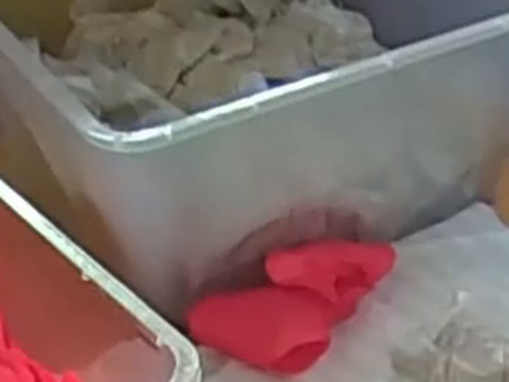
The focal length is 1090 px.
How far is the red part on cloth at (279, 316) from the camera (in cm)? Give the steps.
Edges: (222, 355), (391, 246)
Physical size ≈ 10.4 cm
Apparent size = √((391 - 222)² + (355 - 246)²) = 201 px
Distance = focal length × physical size / apparent size = 1090 × 10.4 / 201 = 56.4 cm
